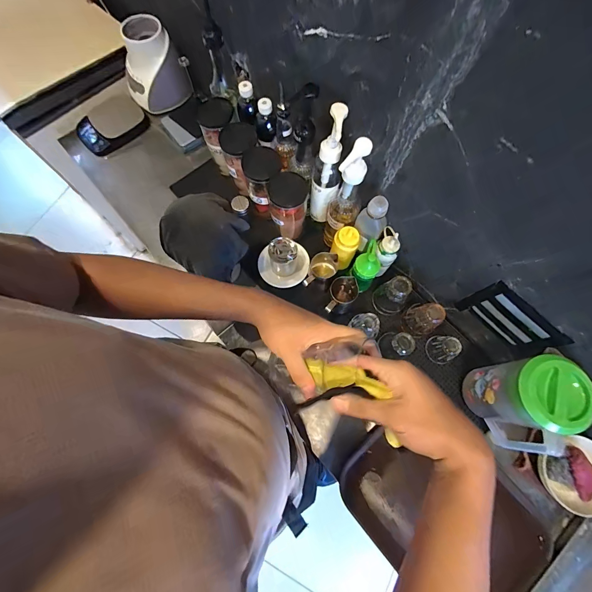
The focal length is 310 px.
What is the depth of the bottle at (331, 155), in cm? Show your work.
Edge pixels: (336, 102), (321, 223)
Actual size ≈ 27.2 cm
Size in the image = √((336 − 321)² + (223 − 102)²) = 122 px
Depth = focal length × actual size ÷ size in the image = 310 × 27.2 ÷ 122 = 69.1 cm
